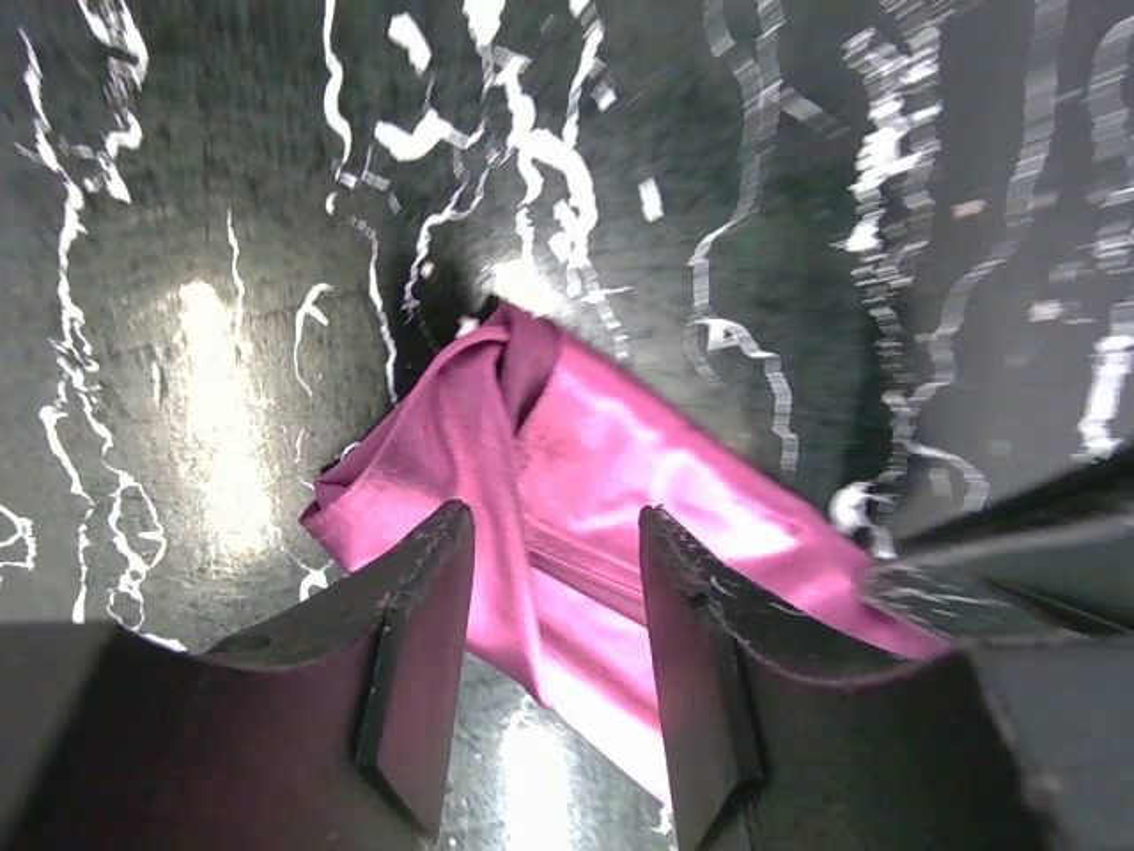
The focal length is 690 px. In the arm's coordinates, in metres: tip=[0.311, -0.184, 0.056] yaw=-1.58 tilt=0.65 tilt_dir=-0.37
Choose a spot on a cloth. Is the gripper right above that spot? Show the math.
Cloth: at (521, 424)
Spot straight below the gripper: (525, 468)
Gap right in the image ≈ -0.001 m
Gap up in the image ≈ 0.012 m
Image right, in the arm's axes = (cos(yaw), sin(yaw)) = (cos(-1.58), sin(-1.58)) = (-0.009, -1.000)
Image up, in the arm's axes = (-sin(yaw), cos(yaw)) = (1.000, -0.009)
Move = gap right × image right + gap up × image up = -0.001 × (-0.009, -1.000) + 0.012 × (1.000, -0.009) = (0.012, 0.001) m
New position = tip + move = (0.311, -0.184) + (0.012, 0.001) = (0.323, -0.183) m
Distance to move = √(0.012² + 0.001²) = 0.012 m
Lined up (within 0.02 m)? 0.012 < 0.02, so yes
